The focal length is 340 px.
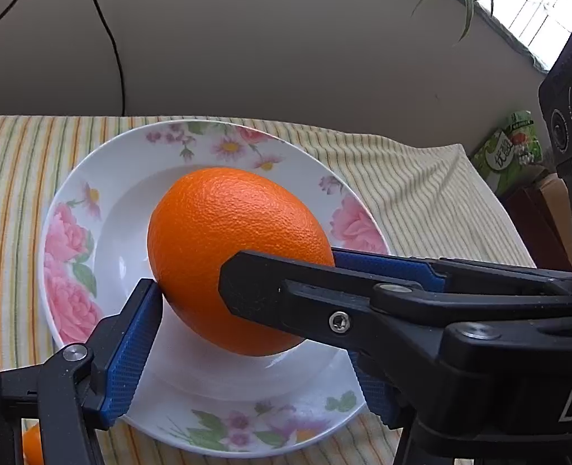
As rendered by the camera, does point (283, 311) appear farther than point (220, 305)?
No

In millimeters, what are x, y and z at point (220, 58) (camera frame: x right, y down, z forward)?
(-72, -198, 351)

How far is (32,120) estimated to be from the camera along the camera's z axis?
17.5 centimetres

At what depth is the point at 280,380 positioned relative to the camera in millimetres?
144

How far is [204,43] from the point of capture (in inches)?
12.87

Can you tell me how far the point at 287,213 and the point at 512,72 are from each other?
2.261 feet

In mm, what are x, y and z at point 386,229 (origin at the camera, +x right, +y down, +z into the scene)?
(78, -1, 259)

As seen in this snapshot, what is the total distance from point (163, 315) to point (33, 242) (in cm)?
7.9

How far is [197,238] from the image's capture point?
0.103m

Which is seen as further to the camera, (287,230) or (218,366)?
(218,366)

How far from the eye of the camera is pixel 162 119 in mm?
225

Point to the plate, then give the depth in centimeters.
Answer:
(70, 237), 12.6 centimeters

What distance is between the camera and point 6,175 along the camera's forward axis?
0.487 ft

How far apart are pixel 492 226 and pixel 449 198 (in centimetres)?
6.7

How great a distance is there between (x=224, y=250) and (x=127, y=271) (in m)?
0.075

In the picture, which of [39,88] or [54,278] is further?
[39,88]

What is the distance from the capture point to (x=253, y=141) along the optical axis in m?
0.205

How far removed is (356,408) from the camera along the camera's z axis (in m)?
0.132
